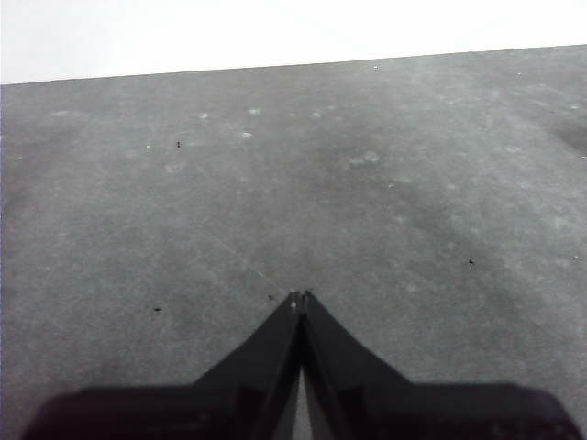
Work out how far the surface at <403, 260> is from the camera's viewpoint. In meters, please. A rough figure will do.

The surface at <403, 260> sits 0.30 meters from the camera.

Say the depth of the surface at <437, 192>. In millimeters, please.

The surface at <437, 192> is at a depth of 372 millimeters.

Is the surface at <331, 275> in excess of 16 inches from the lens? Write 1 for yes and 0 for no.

0

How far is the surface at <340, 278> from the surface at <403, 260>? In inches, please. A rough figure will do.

Taking depth into account, the surface at <340, 278> and the surface at <403, 260> are 2 inches apart.

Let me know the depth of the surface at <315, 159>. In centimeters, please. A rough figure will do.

Looking through the camera, the surface at <315, 159> is about 43 centimeters away.

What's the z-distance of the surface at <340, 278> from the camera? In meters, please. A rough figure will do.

The range from the camera to the surface at <340, 278> is 0.29 meters.

